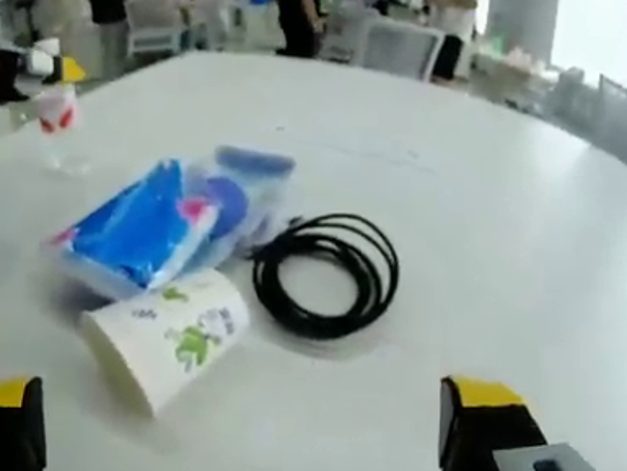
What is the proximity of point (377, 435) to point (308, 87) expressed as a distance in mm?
680

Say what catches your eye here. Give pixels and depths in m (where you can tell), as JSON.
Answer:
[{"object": "table", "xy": [557, 255]}, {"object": "bottle", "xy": [56, 116], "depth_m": 0.291}, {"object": "paper cup", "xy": [166, 333], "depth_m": 0.151}]

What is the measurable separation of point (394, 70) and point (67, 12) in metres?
4.623

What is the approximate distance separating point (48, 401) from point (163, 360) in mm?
103

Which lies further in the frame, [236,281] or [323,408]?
[236,281]

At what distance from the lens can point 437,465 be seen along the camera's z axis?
165 mm

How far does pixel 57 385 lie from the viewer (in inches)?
6.33

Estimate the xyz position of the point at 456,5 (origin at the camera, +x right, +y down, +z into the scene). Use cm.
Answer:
(113.9, -160.4, 194.4)

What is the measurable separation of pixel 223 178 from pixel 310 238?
12.4 cm

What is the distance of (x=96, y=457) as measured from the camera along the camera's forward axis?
13.5cm

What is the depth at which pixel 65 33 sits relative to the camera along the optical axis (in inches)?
121.02

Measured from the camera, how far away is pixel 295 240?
287 mm

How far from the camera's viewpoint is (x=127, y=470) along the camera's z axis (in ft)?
0.445

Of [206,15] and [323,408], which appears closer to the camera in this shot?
[323,408]

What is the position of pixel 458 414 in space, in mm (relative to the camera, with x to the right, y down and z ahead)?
(44, 50, 84)

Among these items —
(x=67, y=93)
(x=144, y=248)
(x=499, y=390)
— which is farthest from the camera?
(x=67, y=93)

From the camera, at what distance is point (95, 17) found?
2408 millimetres

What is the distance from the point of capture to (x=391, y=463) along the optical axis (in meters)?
0.165
